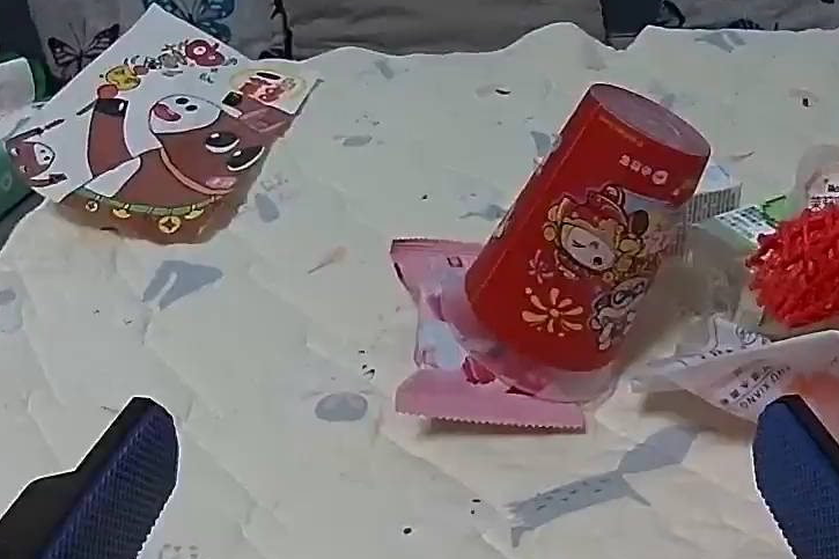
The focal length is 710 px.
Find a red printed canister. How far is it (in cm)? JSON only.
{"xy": [560, 280], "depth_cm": 27.8}
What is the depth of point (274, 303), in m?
0.388
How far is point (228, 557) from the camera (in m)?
0.247
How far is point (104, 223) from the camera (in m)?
0.451
